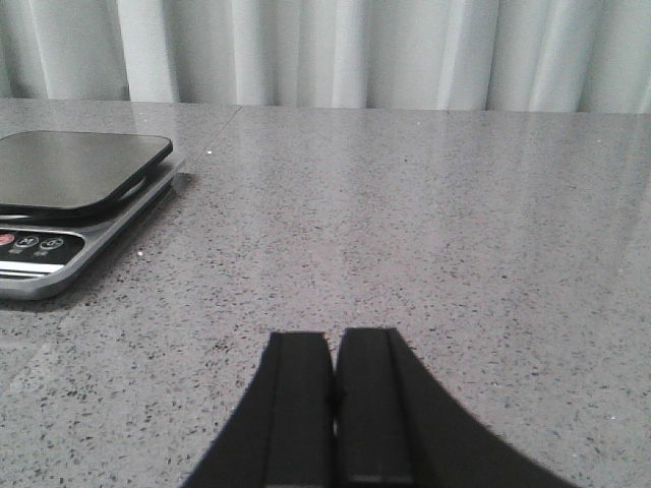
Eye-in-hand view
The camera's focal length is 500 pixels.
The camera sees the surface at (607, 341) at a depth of 25.4 cm.
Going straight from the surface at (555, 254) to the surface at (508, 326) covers 9.4 cm.
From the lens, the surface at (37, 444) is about 19.4 cm away.
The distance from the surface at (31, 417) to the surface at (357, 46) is 57.4 cm.
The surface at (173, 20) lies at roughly 65.2 cm from the camera.
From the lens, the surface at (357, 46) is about 65.5 cm away.
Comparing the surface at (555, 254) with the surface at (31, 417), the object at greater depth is the surface at (555, 254).
